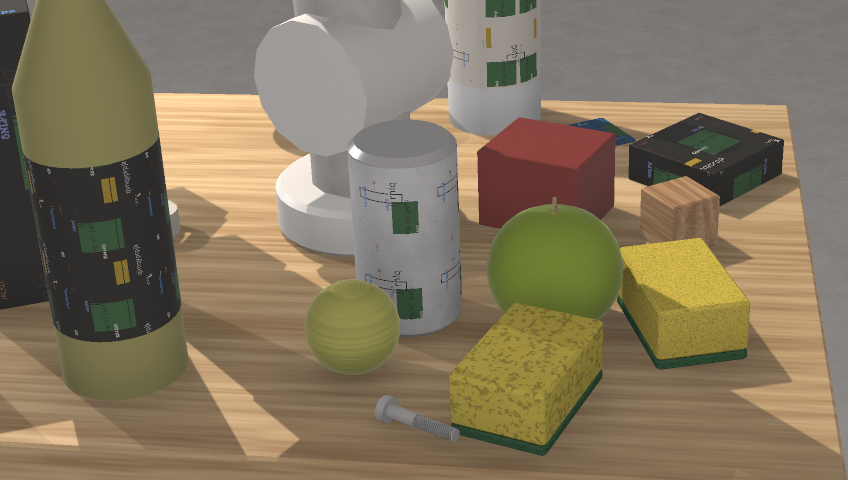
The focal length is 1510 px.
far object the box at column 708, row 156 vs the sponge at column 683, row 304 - the box
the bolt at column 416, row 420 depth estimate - 83.7 cm
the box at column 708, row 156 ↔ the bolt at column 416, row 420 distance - 36.5 cm
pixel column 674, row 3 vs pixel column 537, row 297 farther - pixel column 674, row 3
